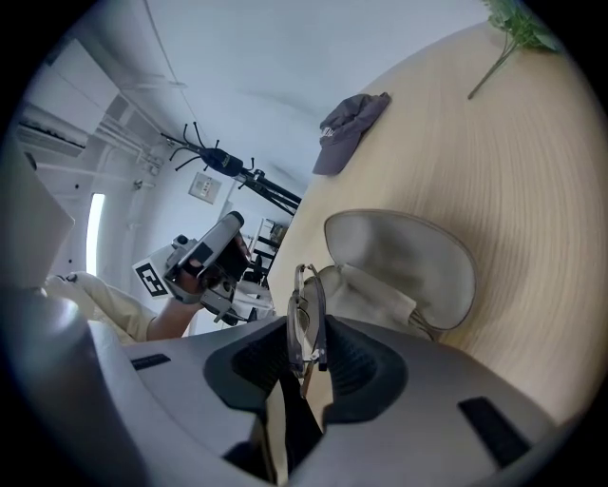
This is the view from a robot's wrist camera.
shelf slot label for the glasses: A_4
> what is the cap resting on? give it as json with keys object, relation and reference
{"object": "cap", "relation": "on", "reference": "wooden table"}
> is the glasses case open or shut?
the glasses case is open.
> Which is at less depth: the point at [354, 142] or the pale cloth @ [371, 295]?
pale cloth @ [371, 295]
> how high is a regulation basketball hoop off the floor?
10 feet, about 3.05 m
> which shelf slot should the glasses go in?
slot A_4
> Report the point-to-point distance between the case @ [404, 252] and the pale cloth @ [371, 295]. Give it in centimeters. Digits only.
5.0
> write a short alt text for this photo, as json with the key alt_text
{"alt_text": "a gripper holding a pair of glasses near an open case on a wooden table, with a cap and a green sprig further back"}
